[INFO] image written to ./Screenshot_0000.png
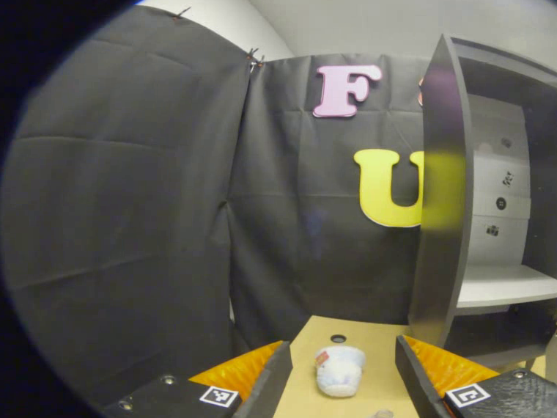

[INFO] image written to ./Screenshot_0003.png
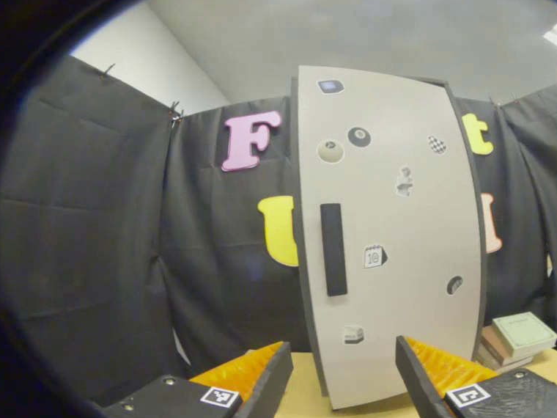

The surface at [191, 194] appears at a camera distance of 108.3 centimetres.
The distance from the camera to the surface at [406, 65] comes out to 174.8 centimetres.
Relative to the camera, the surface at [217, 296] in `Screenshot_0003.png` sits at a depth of 96.6 centimetres.
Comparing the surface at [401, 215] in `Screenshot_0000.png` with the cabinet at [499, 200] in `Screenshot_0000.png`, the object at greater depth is the surface at [401, 215] in `Screenshot_0000.png`.
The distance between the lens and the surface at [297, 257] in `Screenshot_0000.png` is 89.0 centimetres.
